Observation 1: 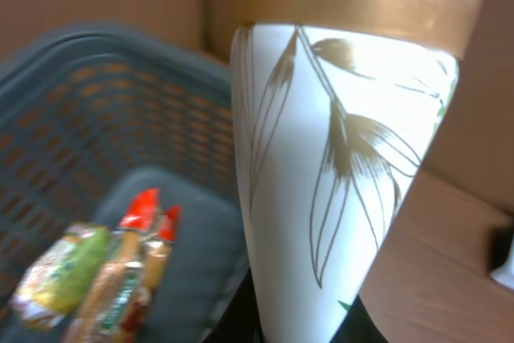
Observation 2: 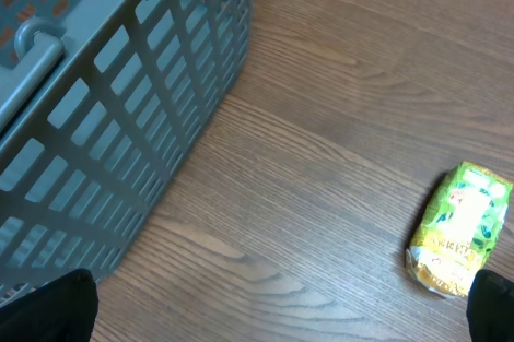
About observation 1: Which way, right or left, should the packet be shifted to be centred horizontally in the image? right
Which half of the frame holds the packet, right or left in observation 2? right
